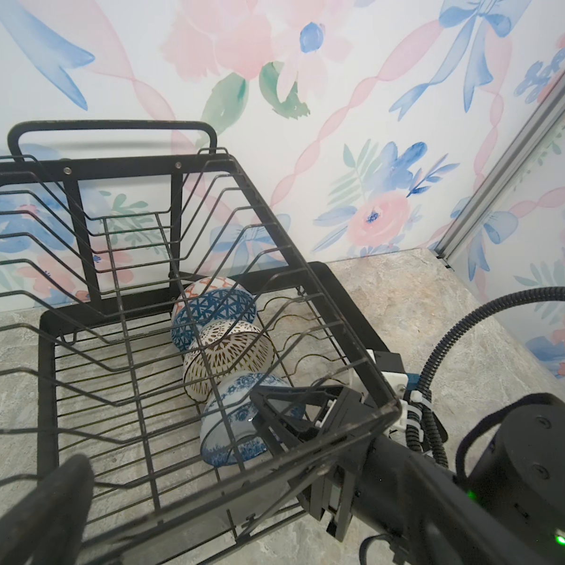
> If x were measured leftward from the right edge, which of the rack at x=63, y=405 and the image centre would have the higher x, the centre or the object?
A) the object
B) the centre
A)
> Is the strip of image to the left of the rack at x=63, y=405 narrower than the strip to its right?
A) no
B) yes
B)
